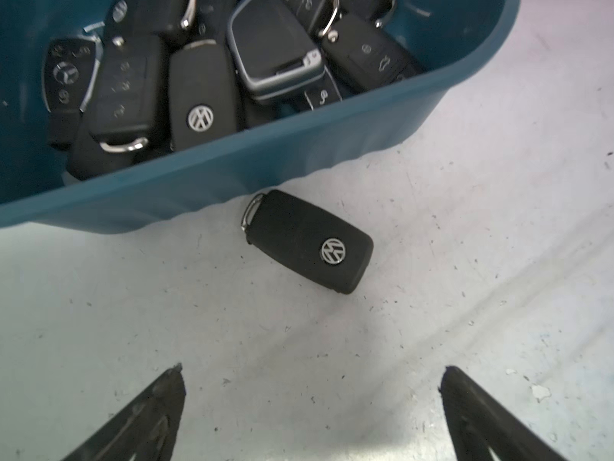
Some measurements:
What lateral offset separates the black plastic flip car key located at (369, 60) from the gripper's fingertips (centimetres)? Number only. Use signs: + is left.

-3.7

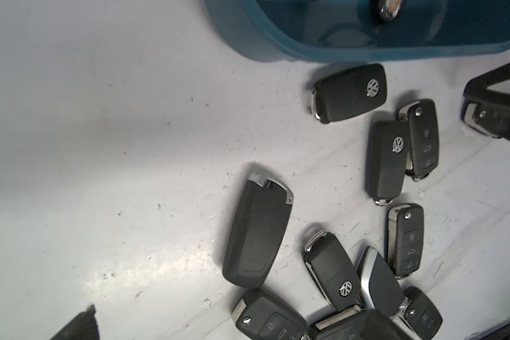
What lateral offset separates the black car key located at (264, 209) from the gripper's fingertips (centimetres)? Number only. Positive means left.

-3.2

